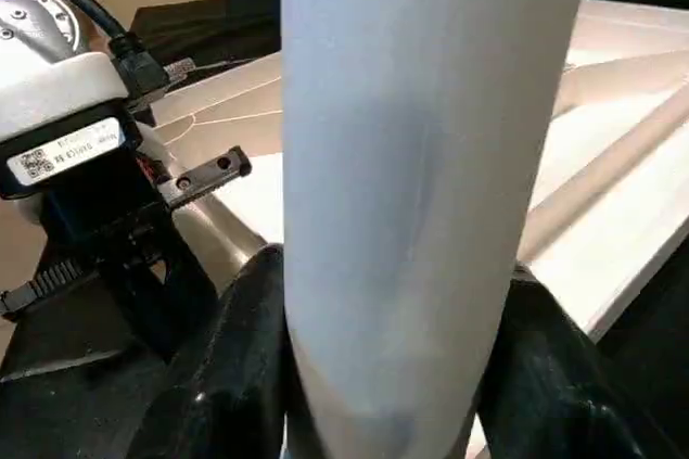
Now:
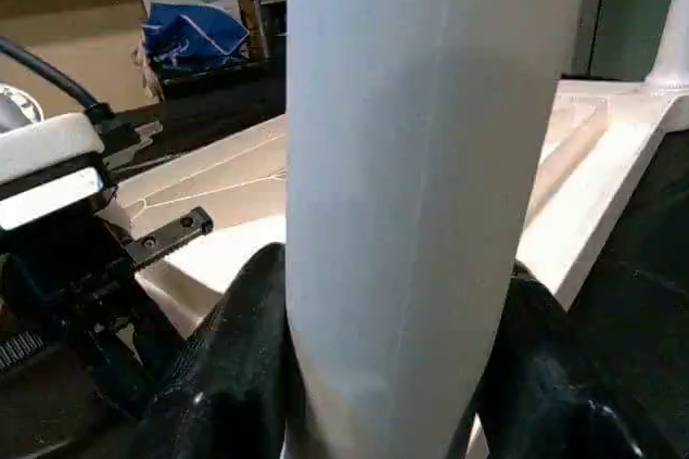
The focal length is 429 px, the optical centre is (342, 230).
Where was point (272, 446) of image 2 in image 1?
on the gripper
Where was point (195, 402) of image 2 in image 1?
on the gripper
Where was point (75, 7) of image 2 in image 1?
out of view
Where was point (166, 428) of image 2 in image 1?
on the gripper
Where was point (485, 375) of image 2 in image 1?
on the gripper
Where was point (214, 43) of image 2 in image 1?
out of view
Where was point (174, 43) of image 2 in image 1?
out of view
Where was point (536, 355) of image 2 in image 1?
on the gripper
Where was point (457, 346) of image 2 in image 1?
on the gripper
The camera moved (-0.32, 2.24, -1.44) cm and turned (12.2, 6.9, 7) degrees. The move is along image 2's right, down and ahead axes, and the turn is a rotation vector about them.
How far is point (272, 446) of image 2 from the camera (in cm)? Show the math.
Same point in image 1: it moves with the camera, so can't triangulate
Estimated depth ≈ 6.6 cm
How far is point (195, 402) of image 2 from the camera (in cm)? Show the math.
Same point in image 1: it moves with the camera, so can't triangulate
Estimated depth ≈ 5.3 cm
